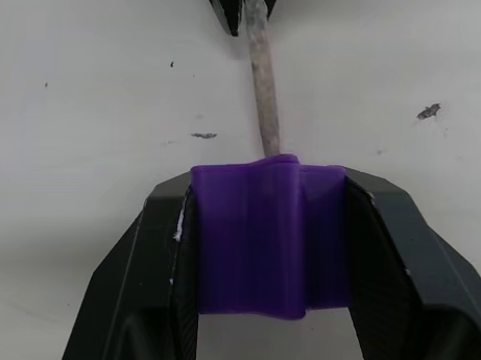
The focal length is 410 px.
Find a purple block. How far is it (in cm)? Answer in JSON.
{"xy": [271, 213], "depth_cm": 7.6}
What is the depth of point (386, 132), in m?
0.11
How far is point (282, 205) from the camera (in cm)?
7.5
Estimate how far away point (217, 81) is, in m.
0.11
